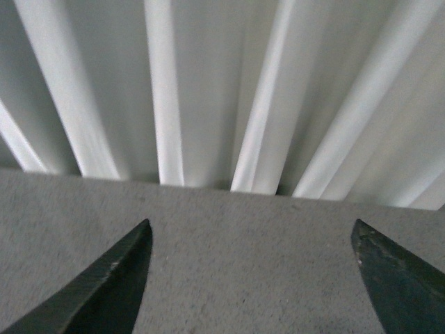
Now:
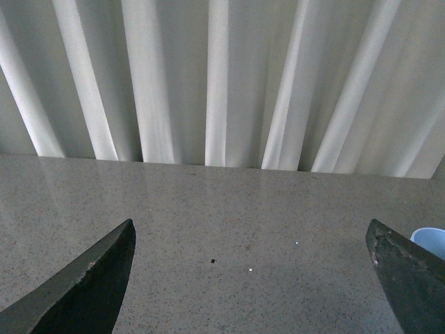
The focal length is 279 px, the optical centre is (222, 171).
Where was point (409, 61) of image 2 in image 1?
[442, 71]
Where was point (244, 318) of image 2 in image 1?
out of view
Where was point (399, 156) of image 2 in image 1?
[404, 184]
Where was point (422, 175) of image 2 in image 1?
[429, 207]
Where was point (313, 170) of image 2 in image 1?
[294, 196]
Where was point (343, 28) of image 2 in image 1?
[353, 16]
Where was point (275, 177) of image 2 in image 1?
[246, 206]
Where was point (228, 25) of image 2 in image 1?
[173, 6]
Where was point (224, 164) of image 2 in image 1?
[183, 184]
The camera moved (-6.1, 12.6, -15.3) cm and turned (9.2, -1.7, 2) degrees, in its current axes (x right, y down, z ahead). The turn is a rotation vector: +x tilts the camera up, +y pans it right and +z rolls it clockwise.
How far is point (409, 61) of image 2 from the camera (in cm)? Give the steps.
Same point in image 1: (442, 71)
Lens distortion: small
With the camera's turn undone = (442, 71) rotated by (-9.2, 1.7, -2) degrees = (442, 110)
Disparity in y = 110 - 61 = 49 px
Pixels from centre = 110 - 171 = -61 px
Depth = (focal length · move down - pixels from centre · move ahead) / disparity = (279 · 12.6 - (-61) · (-15.3)) / 49 = (3515.4 - 933.3) / 49 = 2582.1 / 49 = 52.7 cm
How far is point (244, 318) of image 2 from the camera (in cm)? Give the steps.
Same point in image 1: out of view, so can't triangulate
Estimated depth ≈ 35.3 cm
